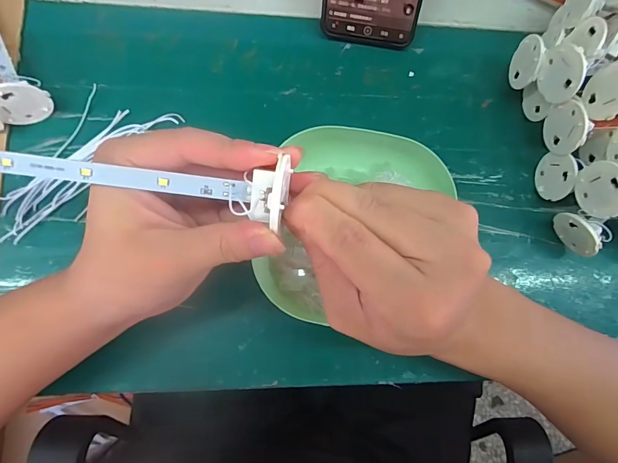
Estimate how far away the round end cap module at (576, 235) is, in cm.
28.8
